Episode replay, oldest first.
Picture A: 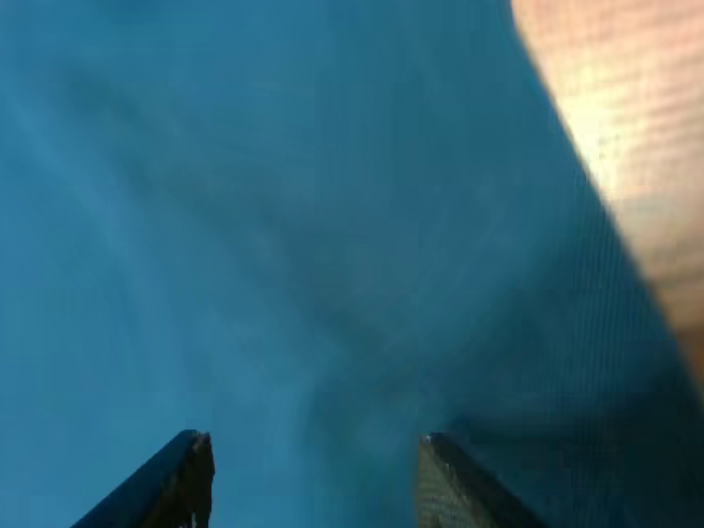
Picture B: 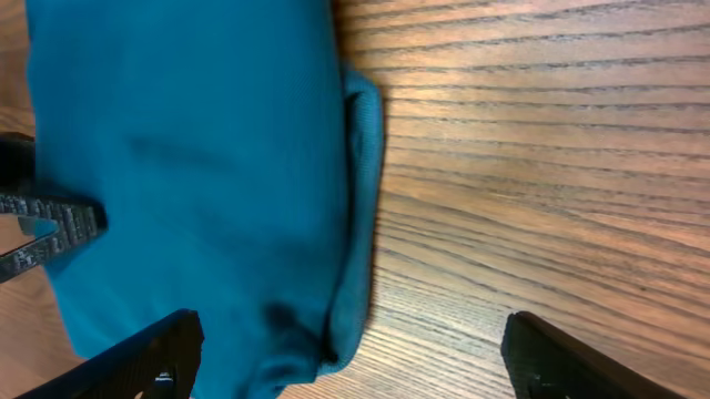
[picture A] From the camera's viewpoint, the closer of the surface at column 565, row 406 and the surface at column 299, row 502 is the surface at column 565, row 406.
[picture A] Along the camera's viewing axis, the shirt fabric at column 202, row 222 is 16 cm out.
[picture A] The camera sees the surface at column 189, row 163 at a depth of 17 cm.
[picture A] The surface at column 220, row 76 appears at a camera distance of 16 cm.
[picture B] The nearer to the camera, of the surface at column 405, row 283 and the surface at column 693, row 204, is the surface at column 693, row 204.
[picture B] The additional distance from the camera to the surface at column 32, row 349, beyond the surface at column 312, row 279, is 18 cm.
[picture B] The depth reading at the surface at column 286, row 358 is 20 cm.
